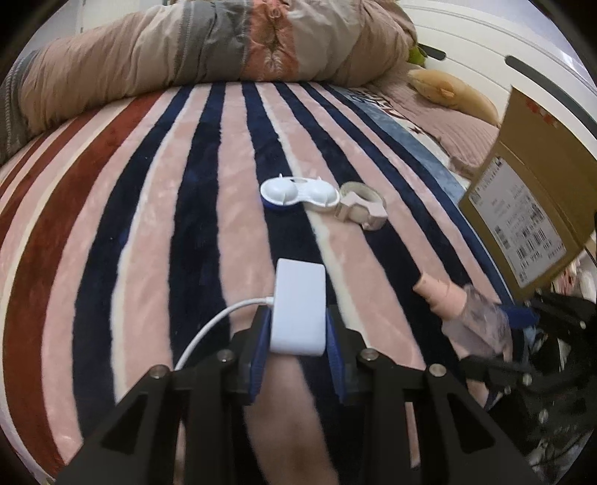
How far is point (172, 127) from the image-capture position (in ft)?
0.771

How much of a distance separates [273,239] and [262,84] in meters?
0.461

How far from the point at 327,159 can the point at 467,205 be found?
18.6 cm

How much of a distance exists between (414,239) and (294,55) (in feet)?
1.583

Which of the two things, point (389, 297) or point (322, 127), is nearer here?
point (389, 297)

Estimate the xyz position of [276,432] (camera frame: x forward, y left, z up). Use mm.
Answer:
(84, 10, -86)

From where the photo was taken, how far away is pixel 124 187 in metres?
0.156

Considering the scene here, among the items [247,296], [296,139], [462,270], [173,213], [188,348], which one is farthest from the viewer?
[296,139]

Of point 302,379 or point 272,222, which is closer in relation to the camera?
point 302,379

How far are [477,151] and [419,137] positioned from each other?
12.0 centimetres

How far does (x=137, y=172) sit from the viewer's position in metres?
0.170

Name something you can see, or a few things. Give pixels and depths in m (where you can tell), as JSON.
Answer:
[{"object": "pale pink cap", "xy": [459, 308], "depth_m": 0.123}, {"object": "white double-domed plastic case", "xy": [299, 194], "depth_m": 0.170}, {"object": "flat white rectangular charger block", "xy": [299, 306], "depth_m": 0.115}, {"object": "pale pink dispenser", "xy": [360, 209], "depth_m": 0.170}, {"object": "white cable", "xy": [215, 318]}]

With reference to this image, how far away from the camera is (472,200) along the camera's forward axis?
8.45 inches

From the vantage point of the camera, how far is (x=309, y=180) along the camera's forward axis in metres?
0.182

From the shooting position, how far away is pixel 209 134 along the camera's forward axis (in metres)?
0.228

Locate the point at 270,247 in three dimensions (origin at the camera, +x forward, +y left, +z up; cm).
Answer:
(14.8, 1.8, 0.3)

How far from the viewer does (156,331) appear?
3.95 inches

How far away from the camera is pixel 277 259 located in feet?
0.472
